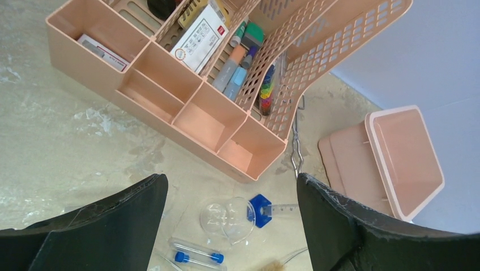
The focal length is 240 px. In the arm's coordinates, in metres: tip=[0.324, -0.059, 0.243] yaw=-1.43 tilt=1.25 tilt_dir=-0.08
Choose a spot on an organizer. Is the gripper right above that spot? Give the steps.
Organizer: at (318, 29)
Going straight down, the gripper lands at: (139, 204)
Offset right in the image ≈ 0.256 m
Offset up in the image ≈ 0.338 m
Image right, in the arm's axes = (cos(yaw), sin(yaw)) = (cos(-1.43), sin(-1.43)) = (0.140, -0.990)
Image up, in the arm's axes = (-sin(yaw), cos(yaw)) = (0.990, 0.140)
Move = offset right × image right + offset up × image up = 0.256 × (0.140, -0.990) + 0.338 × (0.990, 0.140) = (0.370, -0.206) m
Target = tip + move = (0.324, -0.059) + (0.370, -0.206) = (0.694, -0.265) m
Distance to move = √(0.370² + (-0.206)²) = 0.423 m
Lined up (within 0.02 m)? 0.423 ≥ 0.02, so no
